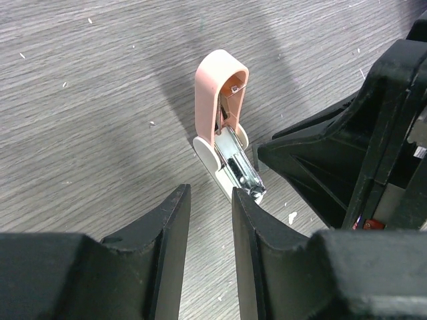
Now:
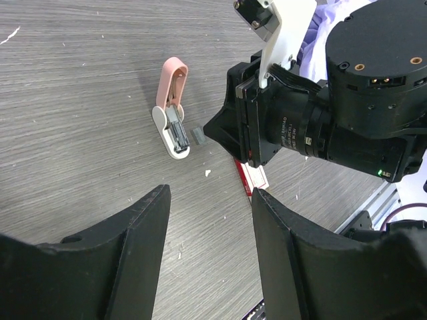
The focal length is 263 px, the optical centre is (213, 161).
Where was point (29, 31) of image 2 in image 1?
out of view
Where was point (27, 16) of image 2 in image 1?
out of view
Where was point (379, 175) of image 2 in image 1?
moved
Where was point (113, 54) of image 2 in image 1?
[114, 50]
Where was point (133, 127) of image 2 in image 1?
[166, 175]
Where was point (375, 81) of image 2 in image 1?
moved
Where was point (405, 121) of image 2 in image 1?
moved
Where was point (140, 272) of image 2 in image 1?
on the gripper
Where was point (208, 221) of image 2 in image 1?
hidden
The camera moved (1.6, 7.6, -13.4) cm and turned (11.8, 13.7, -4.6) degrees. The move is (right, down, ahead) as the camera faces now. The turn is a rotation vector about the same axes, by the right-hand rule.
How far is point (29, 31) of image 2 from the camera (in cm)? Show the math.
In image 1: out of view, so can't triangulate
Estimated depth: about 24.3 cm
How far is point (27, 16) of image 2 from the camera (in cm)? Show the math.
In image 1: out of view, so can't triangulate
Estimated depth: about 24.3 cm
